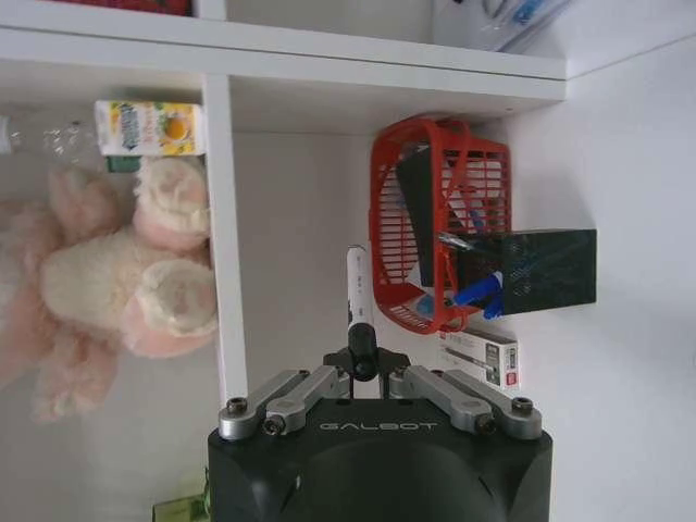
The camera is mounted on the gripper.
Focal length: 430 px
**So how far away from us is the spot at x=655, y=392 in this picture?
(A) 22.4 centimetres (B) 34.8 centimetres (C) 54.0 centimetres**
(B) 34.8 centimetres

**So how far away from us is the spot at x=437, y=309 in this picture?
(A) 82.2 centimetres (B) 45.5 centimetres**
(B) 45.5 centimetres

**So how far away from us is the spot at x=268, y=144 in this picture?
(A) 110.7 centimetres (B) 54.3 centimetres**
(B) 54.3 centimetres

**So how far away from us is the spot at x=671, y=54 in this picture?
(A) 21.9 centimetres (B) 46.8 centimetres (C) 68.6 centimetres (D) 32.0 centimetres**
(D) 32.0 centimetres

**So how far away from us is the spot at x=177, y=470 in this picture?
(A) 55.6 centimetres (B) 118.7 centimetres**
(A) 55.6 centimetres

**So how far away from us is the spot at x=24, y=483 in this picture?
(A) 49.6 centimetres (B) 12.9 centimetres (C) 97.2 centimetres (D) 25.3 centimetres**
(A) 49.6 centimetres

